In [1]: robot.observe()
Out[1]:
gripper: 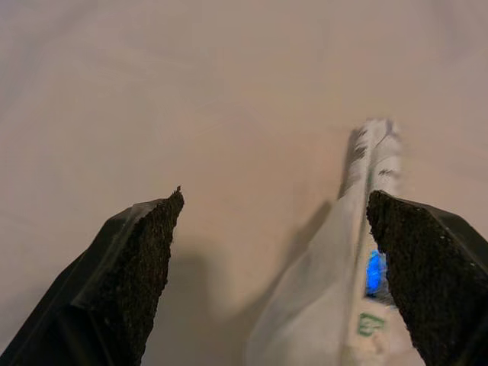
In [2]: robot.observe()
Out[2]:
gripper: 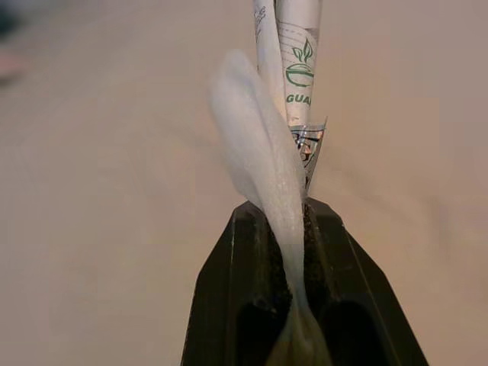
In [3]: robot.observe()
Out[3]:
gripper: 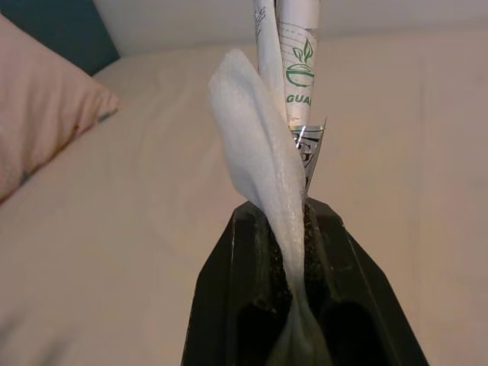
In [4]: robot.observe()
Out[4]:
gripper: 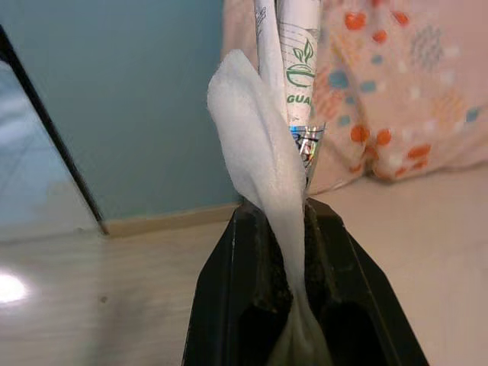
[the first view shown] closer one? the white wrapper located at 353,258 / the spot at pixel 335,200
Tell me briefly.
The white wrapper located at 353,258, I think.

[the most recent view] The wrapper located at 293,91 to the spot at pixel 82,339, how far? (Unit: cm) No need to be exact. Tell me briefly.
Around 96 centimetres, point to point.

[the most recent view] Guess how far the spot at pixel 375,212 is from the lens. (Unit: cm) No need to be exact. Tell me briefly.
49 centimetres, roughly.

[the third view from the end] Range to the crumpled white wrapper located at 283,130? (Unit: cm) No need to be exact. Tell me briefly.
I'd say 8 centimetres.

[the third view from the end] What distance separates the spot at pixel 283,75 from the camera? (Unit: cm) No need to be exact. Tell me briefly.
It's 10 centimetres away.

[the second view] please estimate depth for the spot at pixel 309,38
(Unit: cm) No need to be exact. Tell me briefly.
Estimated at 11 centimetres.

